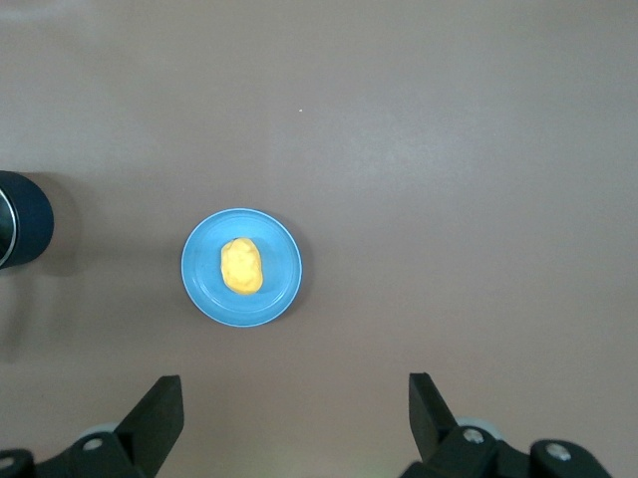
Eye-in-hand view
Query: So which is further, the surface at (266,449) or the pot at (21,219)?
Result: the surface at (266,449)
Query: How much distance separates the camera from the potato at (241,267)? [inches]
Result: roughly 23.3 inches
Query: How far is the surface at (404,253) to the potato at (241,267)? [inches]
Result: roughly 10.4 inches
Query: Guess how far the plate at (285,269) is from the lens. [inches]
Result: roughly 25.0 inches
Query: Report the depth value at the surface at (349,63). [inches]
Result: roughly 23.8 inches
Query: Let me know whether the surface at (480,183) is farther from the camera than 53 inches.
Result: nope
